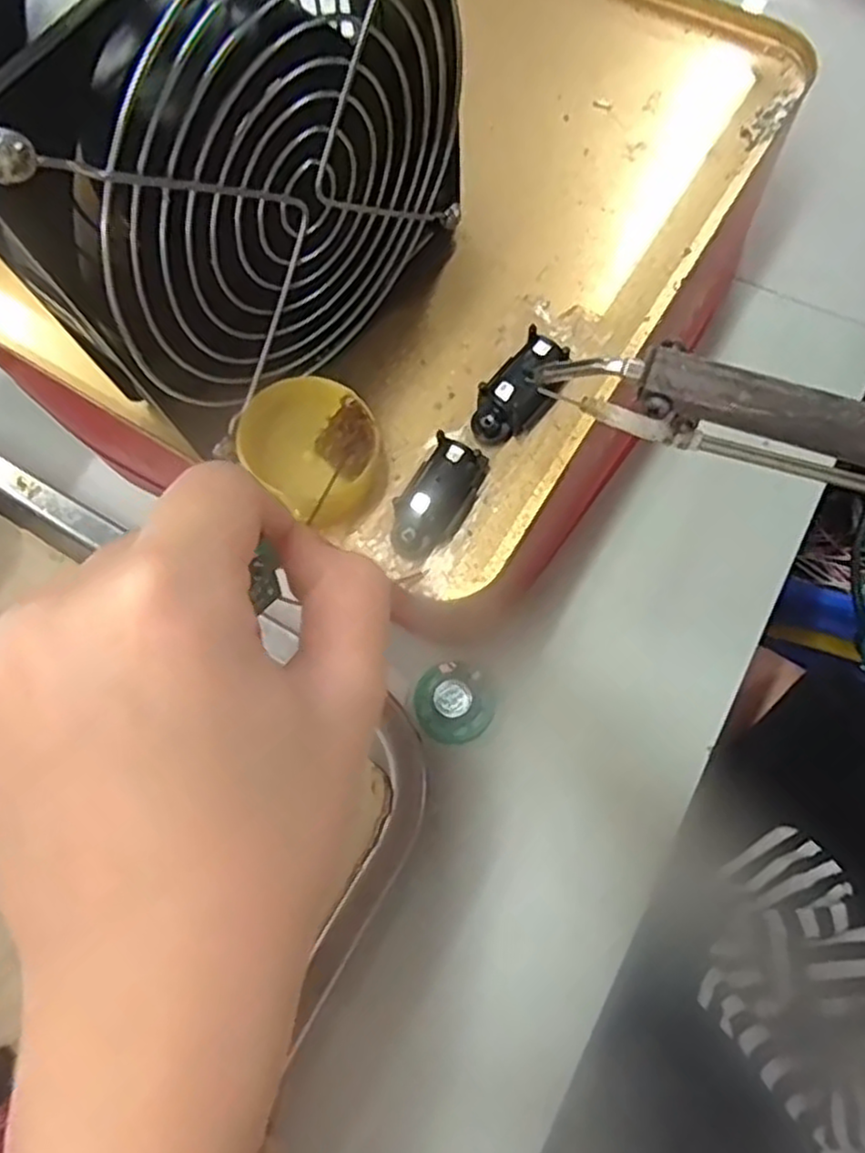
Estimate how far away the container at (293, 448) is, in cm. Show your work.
Opposite edges: (257, 393), (369, 505)
Actual size ≈ 4.7 cm
Size in the image = √((369 - 257)² + (505 - 393)²) = 158 px
Focal length ≈ 720 px
Depth = focal length · actual size / size in the image = 720 · 4.7 / 158 = 21.4 cm
